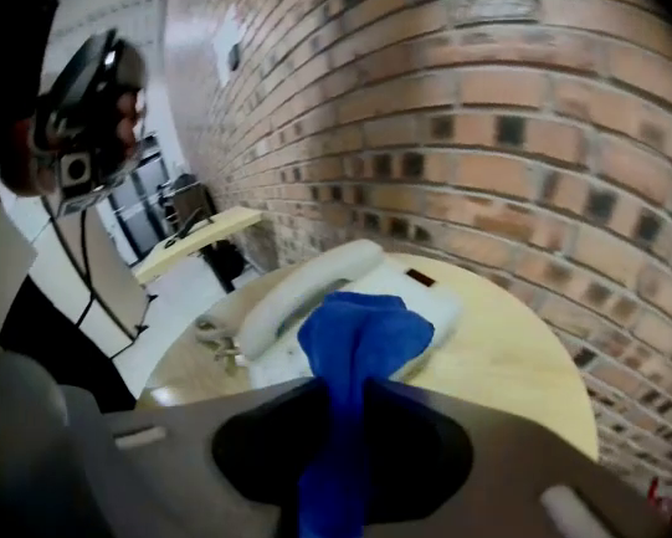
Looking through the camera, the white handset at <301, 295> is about 20cm away.
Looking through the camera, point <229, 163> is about 106cm away.
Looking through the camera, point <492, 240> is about 24cm away.
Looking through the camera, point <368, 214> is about 43cm away.
